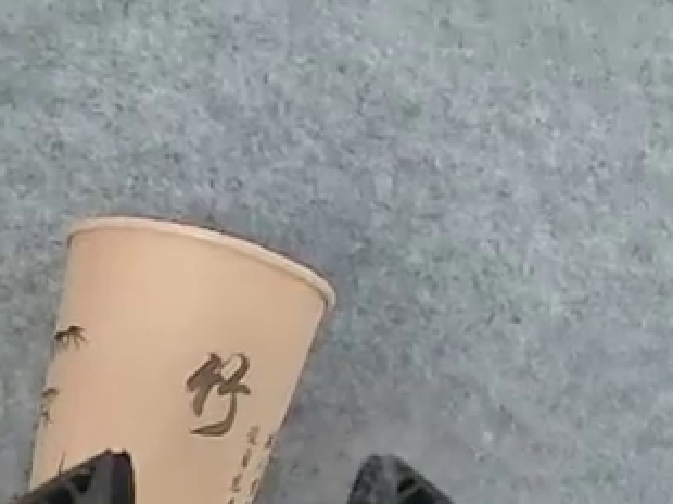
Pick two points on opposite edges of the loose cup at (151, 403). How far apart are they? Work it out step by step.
True span ≈ 6.0 cm
Endpoints: (50, 364), (269, 449)
Apparent span = √((269 − 50)² + (449 − 364)²) = 235 px
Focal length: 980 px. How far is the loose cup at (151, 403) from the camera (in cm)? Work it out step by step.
Distance from the camera = focal length × true span ÷ apparent span = 980 × 6.0 ÷ 235 = 25.0 cm
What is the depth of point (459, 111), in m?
0.364
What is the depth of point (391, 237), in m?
0.341
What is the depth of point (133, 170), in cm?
31.2
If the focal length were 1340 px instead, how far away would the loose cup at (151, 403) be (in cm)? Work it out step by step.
Distance from the camera = focal length × true span ÷ apparent span = 1340 × 6.0 ÷ 235 = 34.2 cm
